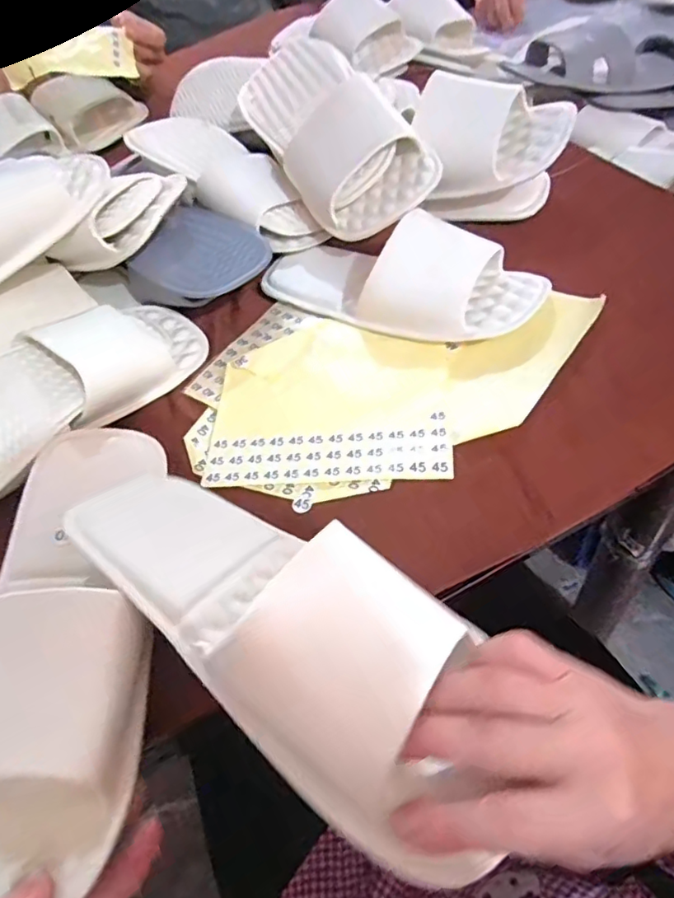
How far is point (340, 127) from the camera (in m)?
0.476
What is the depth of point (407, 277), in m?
0.411
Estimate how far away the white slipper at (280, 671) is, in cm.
28.4
